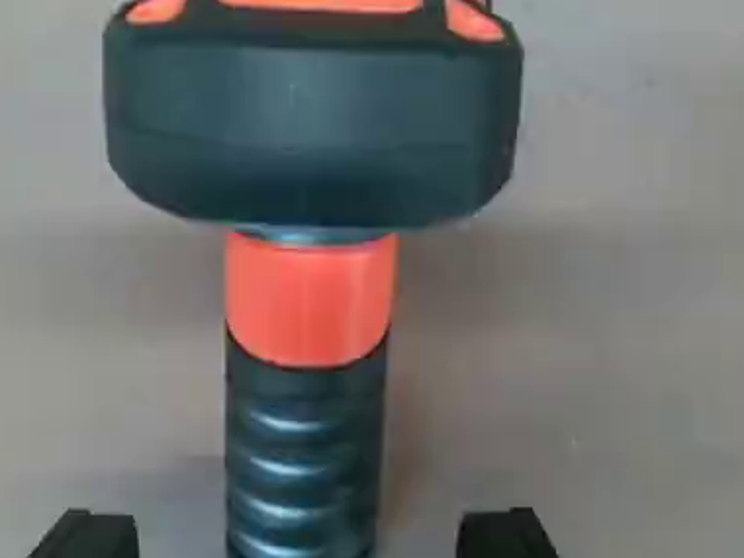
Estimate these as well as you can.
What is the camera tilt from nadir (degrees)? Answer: 9°
